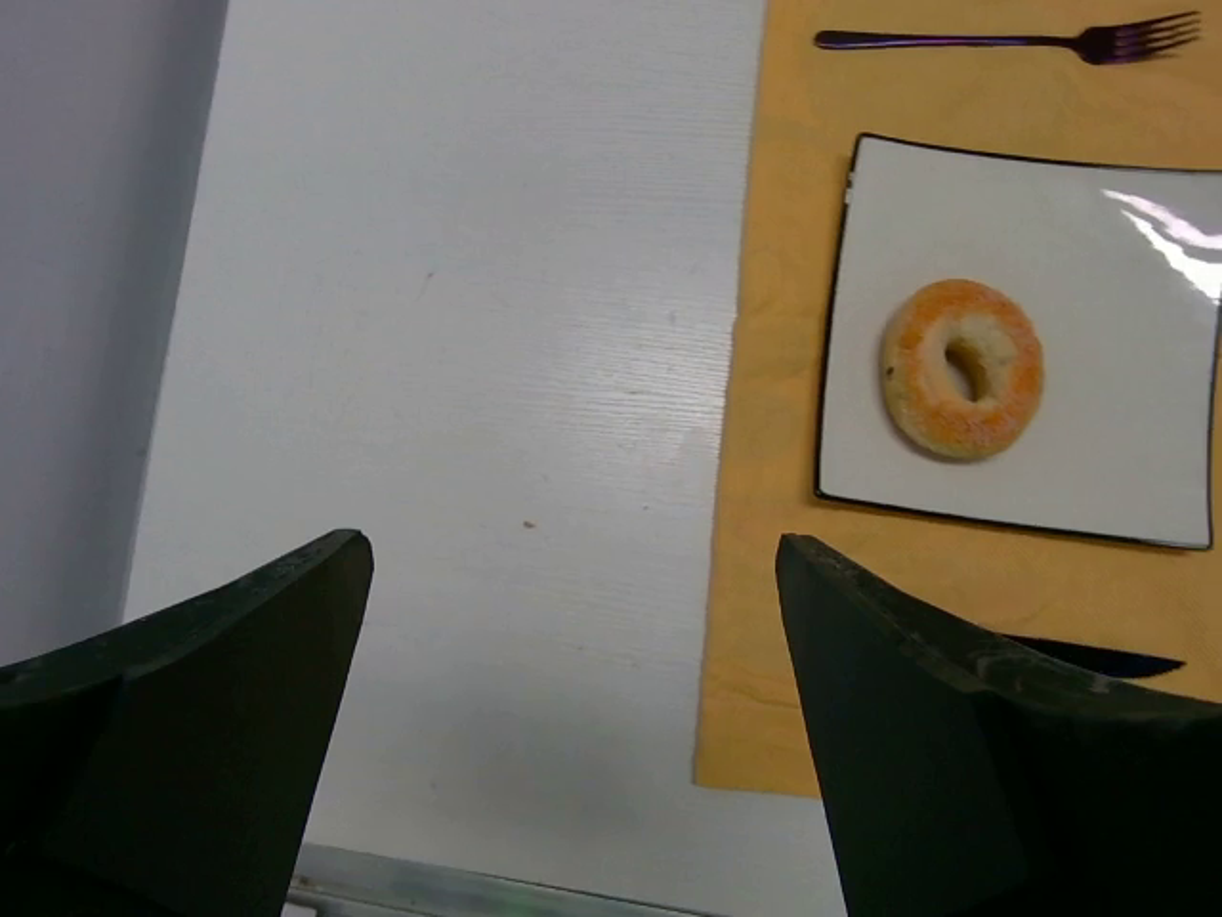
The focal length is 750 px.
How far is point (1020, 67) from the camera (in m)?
0.454
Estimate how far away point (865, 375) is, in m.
0.433
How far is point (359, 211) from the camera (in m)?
0.488
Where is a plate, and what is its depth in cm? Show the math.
Location: (1104, 253)
Opposite edges: (1009, 525), (1048, 162)
Span in the image = √((1048 − 1009)² + (525 − 162)²) = 365 px
Real span ≈ 21.5 cm
Depth = focal length × real span / span in the image = 750 × 21.5 / 365 = 44.2 cm
